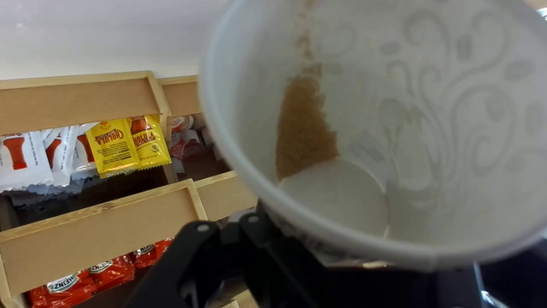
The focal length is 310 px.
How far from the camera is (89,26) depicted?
26.4 centimetres

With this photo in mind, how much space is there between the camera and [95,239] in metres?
0.27

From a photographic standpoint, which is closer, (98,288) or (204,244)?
(204,244)

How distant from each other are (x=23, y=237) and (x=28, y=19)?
0.554ft

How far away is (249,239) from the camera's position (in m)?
0.11

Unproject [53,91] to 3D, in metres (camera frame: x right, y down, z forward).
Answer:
(-0.212, -0.062, 0.300)

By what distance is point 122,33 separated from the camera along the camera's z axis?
0.29 m

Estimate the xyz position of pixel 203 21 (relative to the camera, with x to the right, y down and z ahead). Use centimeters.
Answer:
(-7.1, -13.4, 31.1)

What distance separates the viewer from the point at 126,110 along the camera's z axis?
1.074ft

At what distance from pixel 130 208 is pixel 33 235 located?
0.239ft

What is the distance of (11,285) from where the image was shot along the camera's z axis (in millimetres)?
238

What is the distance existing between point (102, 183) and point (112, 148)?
0.08m

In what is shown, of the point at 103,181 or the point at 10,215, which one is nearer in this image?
the point at 10,215

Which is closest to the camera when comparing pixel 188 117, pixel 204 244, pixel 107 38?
pixel 204 244

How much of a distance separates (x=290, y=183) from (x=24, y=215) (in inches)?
13.15

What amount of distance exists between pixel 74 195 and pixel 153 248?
0.13 meters

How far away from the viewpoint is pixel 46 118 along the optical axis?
0.29 metres

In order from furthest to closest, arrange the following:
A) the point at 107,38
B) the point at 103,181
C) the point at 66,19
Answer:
1. the point at 103,181
2. the point at 107,38
3. the point at 66,19

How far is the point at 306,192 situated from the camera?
0.18 metres

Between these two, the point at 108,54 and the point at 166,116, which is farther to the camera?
the point at 166,116

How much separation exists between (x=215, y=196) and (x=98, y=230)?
0.12m

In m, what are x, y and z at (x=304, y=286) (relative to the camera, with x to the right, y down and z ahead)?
(0.007, 0.032, 0.077)

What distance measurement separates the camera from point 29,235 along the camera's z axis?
0.25m
